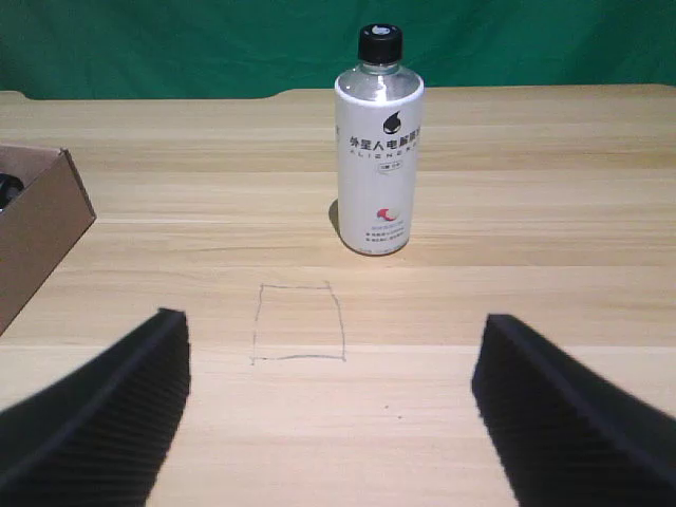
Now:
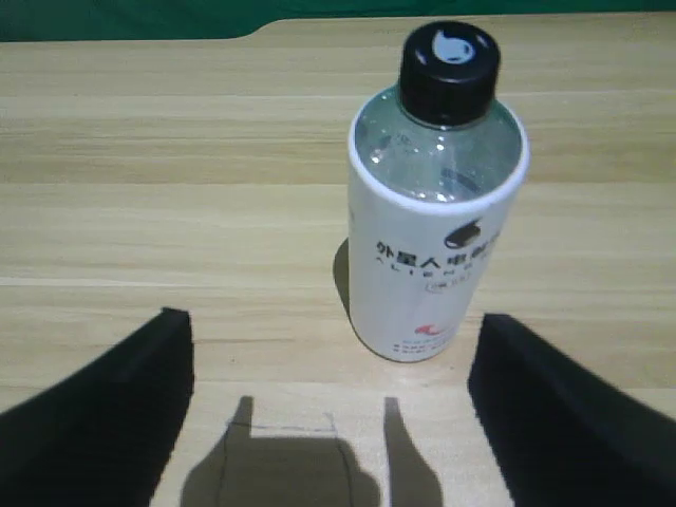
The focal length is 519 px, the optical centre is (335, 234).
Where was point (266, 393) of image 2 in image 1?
[286, 272]
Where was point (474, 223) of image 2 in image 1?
[396, 115]
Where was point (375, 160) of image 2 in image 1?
[348, 87]
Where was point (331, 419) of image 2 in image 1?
[327, 283]
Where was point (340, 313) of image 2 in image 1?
[333, 234]
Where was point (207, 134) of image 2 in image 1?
[244, 148]
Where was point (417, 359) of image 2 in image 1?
[383, 252]
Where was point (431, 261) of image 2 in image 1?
[378, 144]
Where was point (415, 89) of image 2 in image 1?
[365, 46]
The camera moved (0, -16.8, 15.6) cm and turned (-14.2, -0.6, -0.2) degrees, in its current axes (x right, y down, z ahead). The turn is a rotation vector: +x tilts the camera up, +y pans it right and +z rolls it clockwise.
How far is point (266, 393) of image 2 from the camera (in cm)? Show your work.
In image 1: (286, 272)
Lens distortion: small
Without the rotation = (286, 272) rotated by (14.2, 0.6, 0.2) degrees = (291, 142)
Disparity in y = 142 - 393 = -251 px
Pixels from centre = 142 - 234 = -92 px
Depth = (focal length * move down - pixels from centre * move ahead) / disparity = (519 * (-16.8) - (-92) * 15.6) / (-251) = (-8719.2 - (-1435.2)) / (-251) = -7284 / (-251) = 29.0 cm
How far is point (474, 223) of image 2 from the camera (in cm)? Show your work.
In image 1: (396, 115)
Lens distortion: small
Without the rotation = (396, 115) rotated by (14.2, 0.6, 0.2) degrees = (408, -32)
Disparity in y = -32 - 223 = -255 px
Pixels from centre = -32 - 234 = -266 px
Depth = (focal length * move down - pixels from centre * move ahead) / disparity = (519 * (-16.8) - (-266) * 15.6) / (-255) = (-8719.2 - (-4149.6)) / (-255) = -4569.6 / (-255) = 17.9 cm
